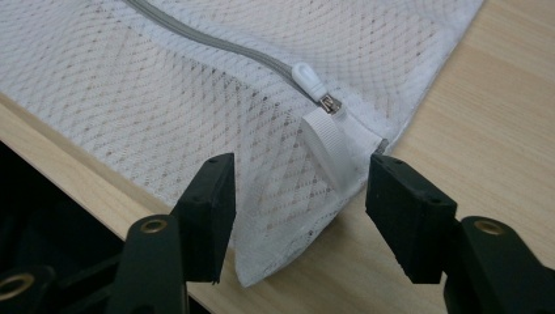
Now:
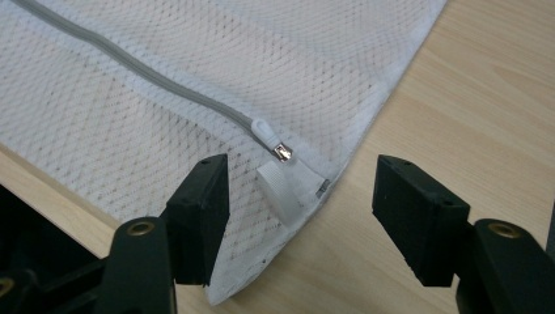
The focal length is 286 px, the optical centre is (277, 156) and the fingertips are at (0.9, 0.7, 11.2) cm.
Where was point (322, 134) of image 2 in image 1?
[376, 87]
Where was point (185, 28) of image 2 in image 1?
out of view
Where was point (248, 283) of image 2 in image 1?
[290, 260]
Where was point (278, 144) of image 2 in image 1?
[324, 94]
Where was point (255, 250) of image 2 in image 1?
[300, 219]
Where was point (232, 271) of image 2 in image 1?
[270, 244]
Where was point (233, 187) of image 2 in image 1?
[271, 143]
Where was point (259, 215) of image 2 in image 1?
[303, 176]
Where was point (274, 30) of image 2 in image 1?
out of view
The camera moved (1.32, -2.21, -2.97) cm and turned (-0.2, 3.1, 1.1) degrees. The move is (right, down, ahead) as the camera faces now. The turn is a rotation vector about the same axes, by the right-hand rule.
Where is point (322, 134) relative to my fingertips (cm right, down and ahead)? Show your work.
Match in image 1: (376, 87)
Lens distortion: small
Corrected for the turn = (376, 87) rotated by (0.2, -3.1, -1.1) degrees = (358, 85)
Shift in y = 85 - 134 = -49 px
Pixels from centre = 85 - 156 = -71 px
Depth = (focal length · move down - pixels from centre · move ahead) / shift = (286 · (-2.21) - (-71) · (-2.97)) / (-49) = (-632.06 - 210.87) / (-49) = -842.93 / (-49) = 17.2 cm
Right of the camera = (x - centre x) · depth / focal length = (322 - 277) · 17.2 / 286 = 2.7 cm
Down from the camera = (y - centre y) · depth / focal length = (134 - 156) · 17.2 / 286 = -1.3 cm
From the fingertips = (right, down, depth) - fingertips = (2.7, -1.3, 17.2) - (0.9, 0.7, 11.2) = (1.8, -2.0, 6.0) cm
Would the fingertips close on that exact spot? no
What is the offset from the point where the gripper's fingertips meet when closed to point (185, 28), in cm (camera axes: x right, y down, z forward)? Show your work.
Match in image 1: out of view, so can't triangulate
Depth by eye ≈ 20.9 cm
Right of the camera ≈ -6.8 cm
Down from the camera ≈ -9.5 cm
From the fingertips = (right, down, depth) - fingertips = (-6.8, -9.5, 20.9) - (0.9, 0.7, 11.2) = (-7.7, -10.2, 9.7) cm
Would the fingertips close on that exact spot? no
